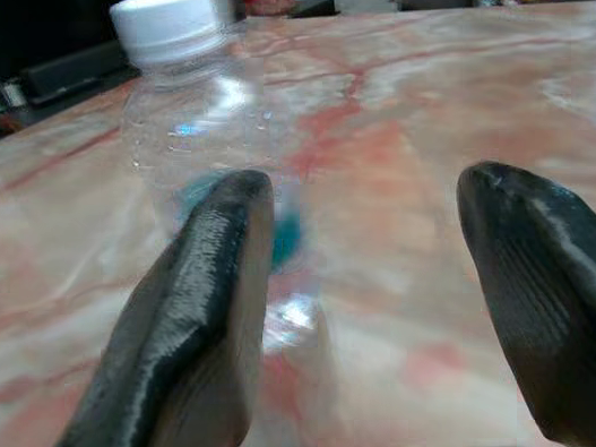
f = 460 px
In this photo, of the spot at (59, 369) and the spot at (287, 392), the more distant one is the spot at (59, 369).
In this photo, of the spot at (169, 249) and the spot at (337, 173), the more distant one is the spot at (337, 173).
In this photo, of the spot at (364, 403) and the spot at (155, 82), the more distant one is the spot at (364, 403).
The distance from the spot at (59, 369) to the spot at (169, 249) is 18.0 centimetres.
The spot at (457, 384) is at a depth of 16.9 centimetres.
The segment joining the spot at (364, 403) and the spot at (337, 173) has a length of 17.2 centimetres.
